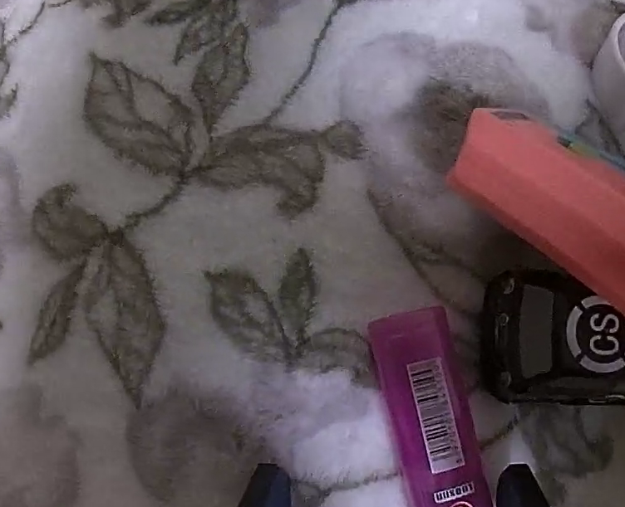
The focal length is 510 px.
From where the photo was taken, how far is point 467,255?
5.04 inches

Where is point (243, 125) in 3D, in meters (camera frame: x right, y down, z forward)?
(-0.020, -0.036, 0.140)

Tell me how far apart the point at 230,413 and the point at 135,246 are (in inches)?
2.02

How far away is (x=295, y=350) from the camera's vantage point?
12.4cm

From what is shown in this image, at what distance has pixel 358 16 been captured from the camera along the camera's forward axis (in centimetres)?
14.8

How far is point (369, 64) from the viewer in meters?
0.143

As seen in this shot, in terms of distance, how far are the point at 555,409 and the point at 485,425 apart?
20 mm

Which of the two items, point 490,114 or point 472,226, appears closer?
point 490,114

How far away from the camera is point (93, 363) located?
125mm

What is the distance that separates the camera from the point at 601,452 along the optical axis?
113 millimetres

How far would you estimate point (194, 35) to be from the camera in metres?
0.149

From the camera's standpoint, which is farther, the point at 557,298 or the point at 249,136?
the point at 249,136

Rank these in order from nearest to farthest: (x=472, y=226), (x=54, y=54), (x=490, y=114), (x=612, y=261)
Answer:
1. (x=612, y=261)
2. (x=490, y=114)
3. (x=472, y=226)
4. (x=54, y=54)

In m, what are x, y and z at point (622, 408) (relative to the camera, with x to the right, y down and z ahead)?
(0.084, 0.040, 0.116)

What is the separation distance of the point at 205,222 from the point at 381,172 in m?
0.048

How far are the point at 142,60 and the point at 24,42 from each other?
0.056m

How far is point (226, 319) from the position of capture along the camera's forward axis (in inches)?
4.98

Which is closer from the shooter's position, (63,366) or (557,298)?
(557,298)

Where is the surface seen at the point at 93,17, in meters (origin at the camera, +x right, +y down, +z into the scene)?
(-0.078, -0.085, 0.154)

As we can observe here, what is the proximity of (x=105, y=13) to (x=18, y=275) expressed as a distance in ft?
0.301

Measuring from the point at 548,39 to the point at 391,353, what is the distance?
0.115 meters

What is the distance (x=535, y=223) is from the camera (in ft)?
0.319

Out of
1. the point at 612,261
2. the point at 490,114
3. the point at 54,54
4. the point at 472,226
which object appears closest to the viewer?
the point at 612,261
